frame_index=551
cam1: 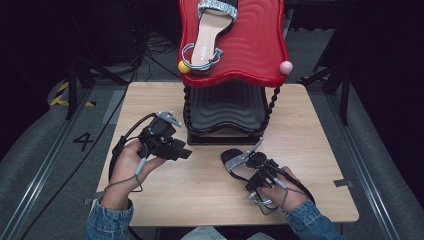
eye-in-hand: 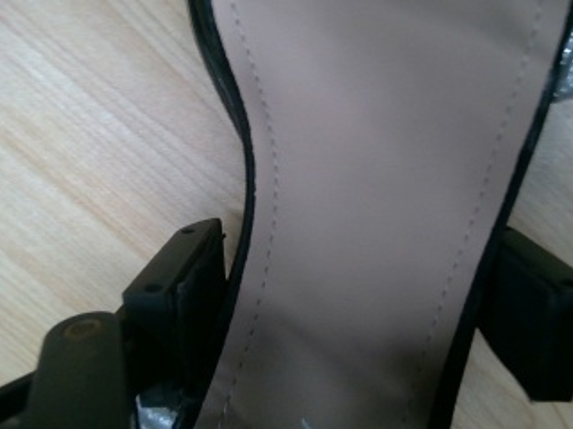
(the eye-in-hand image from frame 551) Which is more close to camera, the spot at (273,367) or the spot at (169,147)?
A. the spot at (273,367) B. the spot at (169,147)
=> A
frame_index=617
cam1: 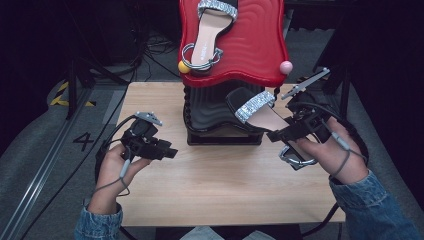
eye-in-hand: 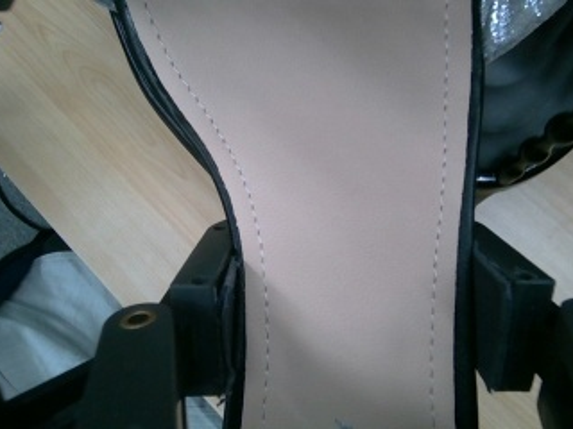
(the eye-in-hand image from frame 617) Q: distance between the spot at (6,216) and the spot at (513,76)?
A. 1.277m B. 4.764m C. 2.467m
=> A
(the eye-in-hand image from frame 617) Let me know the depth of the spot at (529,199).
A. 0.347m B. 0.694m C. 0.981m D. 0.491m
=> A
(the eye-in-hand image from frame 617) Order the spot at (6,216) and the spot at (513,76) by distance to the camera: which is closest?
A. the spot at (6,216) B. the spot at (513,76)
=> B
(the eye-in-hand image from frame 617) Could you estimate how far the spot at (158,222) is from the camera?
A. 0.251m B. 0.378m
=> B
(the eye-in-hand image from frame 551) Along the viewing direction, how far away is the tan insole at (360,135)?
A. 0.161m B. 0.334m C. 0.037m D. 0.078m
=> D
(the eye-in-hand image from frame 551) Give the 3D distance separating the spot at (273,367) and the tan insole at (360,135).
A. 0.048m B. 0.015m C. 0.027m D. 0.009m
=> A
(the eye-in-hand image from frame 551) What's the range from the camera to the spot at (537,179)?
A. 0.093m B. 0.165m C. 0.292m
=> A
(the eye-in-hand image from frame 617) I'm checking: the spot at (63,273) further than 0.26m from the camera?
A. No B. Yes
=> B
